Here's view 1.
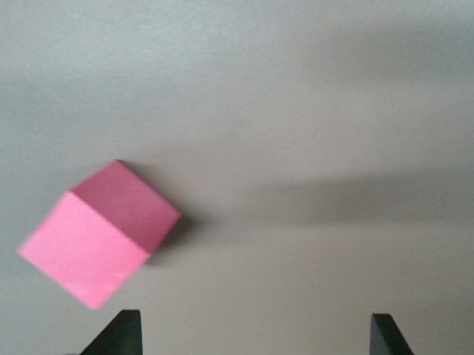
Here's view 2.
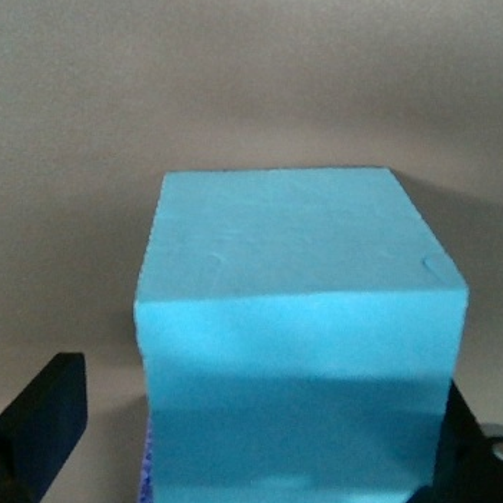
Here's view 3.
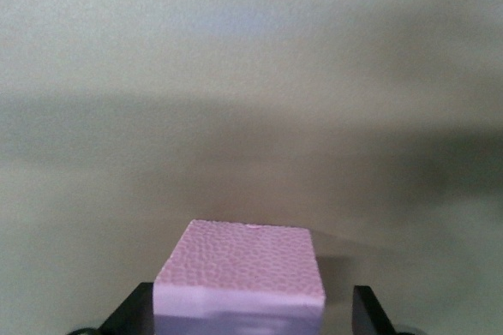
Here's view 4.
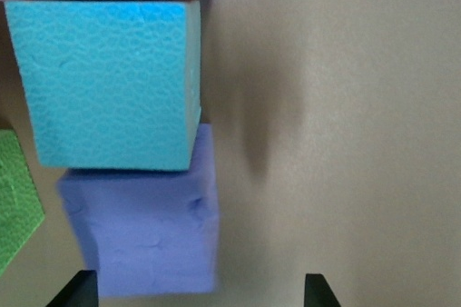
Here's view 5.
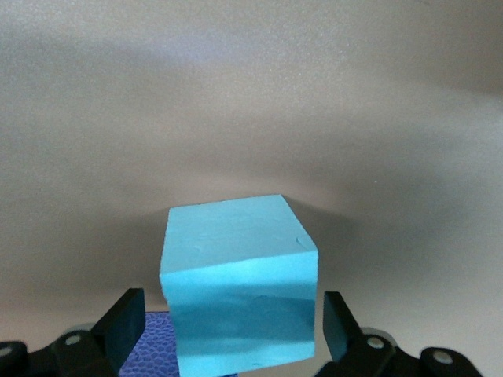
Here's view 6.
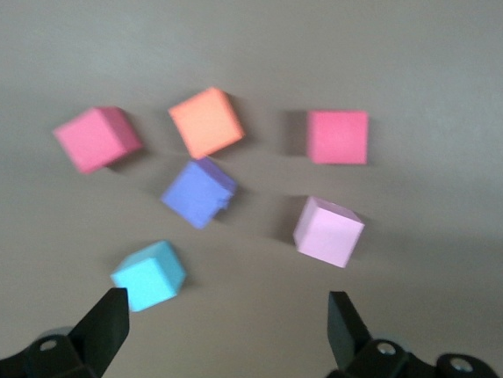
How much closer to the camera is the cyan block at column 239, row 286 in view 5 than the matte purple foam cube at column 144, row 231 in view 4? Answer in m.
0.027 meters
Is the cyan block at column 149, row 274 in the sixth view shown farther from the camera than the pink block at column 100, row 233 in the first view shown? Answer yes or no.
Yes
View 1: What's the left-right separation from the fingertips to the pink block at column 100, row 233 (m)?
0.096 meters to the left
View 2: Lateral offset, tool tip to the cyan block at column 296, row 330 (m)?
0.012 meters to the right
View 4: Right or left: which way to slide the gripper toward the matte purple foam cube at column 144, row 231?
Left
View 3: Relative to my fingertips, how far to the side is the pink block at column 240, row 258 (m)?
0.004 meters to the left
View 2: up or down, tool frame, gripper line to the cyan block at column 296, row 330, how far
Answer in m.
0.039 meters up
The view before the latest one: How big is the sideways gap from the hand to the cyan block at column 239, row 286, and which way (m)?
0.005 meters to the right
